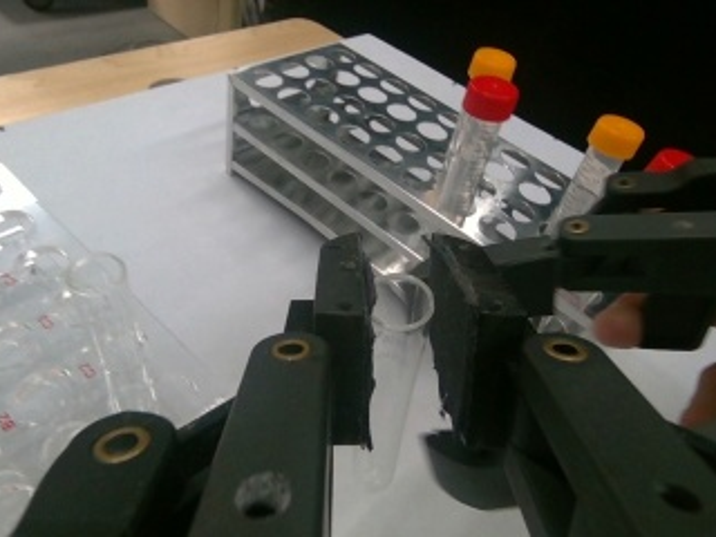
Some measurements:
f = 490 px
Would you mind estimating how wide the red cap at x=491, y=104 is? Tell me briefly.
Answer: Approximately 2.1 centimetres.
What does the orange cap at x=614, y=137 measure across? Tell me briefly.
Answer: About 2.1 centimetres across.
The red cap at x=491, y=104 is how far from the camera? Tell me briefly.
Answer: 19.5 centimetres, roughly.
Work out how far the orange cap at x=614, y=137 is from the camera's viewpoint. Answer in a sentence.
Answer: I'd say 21.4 centimetres.
